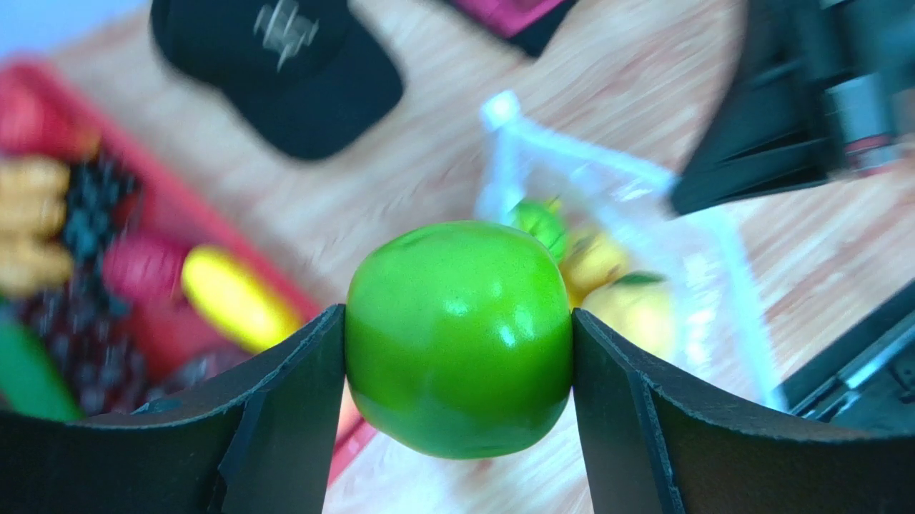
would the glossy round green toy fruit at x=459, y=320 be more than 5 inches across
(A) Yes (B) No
B
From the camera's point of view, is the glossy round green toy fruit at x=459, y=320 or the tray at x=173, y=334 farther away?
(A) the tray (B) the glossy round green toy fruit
A
